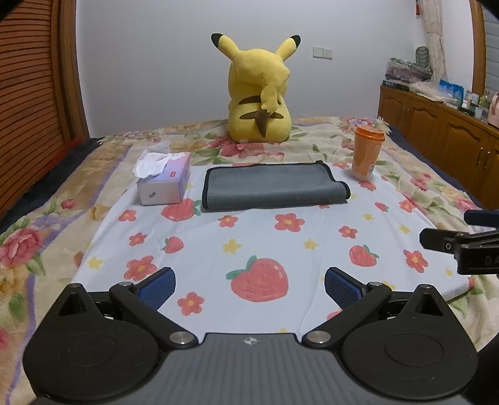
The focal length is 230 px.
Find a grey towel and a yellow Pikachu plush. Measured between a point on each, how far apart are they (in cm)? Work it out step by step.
Grey towel: pixel (255, 186), depth ≈ 47.7 cm
Yellow Pikachu plush: pixel (259, 114), depth ≈ 71.0 cm
Offset in the image plane ≈ 27.1 cm
Depth offset = 71.0 - 47.7 = 23.3 cm
Distance = √(offset in the image plane² + depth offset²) = √(27.1² + 23.3²) = 35.7 cm
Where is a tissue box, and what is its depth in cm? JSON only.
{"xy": [165, 187], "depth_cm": 43.1}
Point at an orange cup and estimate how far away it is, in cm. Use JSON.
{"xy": [370, 140], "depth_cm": 47.7}
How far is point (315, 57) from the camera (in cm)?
145.3
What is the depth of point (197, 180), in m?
0.536
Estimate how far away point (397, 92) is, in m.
1.395
